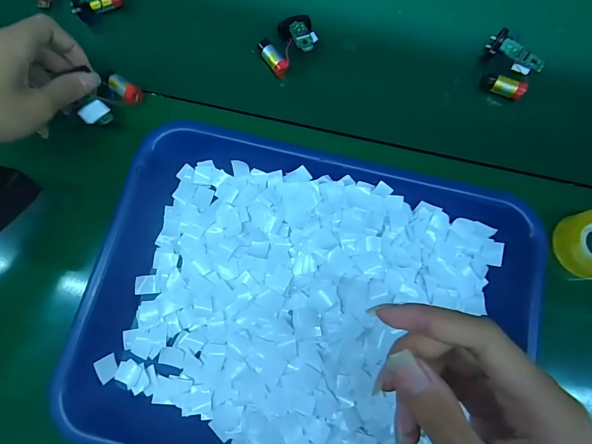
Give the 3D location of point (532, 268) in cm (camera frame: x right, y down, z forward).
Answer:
(18.4, 3.6, 26.4)

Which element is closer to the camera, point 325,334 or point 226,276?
point 325,334

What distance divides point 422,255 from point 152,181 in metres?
0.23

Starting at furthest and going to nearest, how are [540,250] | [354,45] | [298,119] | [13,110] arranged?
[298,119]
[354,45]
[540,250]
[13,110]

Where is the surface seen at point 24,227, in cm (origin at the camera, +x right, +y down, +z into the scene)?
(-27.8, 0.6, 34.8)

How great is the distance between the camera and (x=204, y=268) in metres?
0.28

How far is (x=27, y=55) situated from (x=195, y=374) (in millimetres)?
268

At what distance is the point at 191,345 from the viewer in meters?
0.27

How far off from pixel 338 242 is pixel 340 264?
0.02m

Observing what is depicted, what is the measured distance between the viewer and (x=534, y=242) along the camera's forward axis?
0.27 meters

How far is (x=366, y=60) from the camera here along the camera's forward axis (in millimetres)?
350

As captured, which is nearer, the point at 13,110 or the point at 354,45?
the point at 13,110

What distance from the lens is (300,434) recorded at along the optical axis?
0.25 m

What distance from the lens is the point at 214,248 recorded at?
0.954 ft

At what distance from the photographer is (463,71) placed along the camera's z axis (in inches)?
13.35

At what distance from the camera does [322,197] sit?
284 millimetres

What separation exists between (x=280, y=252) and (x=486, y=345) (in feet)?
0.54

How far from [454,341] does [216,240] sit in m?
0.20

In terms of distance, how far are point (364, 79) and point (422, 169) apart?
4.78 inches

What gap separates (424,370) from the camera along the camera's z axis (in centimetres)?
14.4

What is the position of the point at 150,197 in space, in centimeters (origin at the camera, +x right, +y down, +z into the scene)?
(-12.3, -2.1, 28.7)

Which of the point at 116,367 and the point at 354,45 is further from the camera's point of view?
the point at 354,45

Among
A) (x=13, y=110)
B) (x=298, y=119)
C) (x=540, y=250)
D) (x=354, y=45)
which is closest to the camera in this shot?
(x=13, y=110)
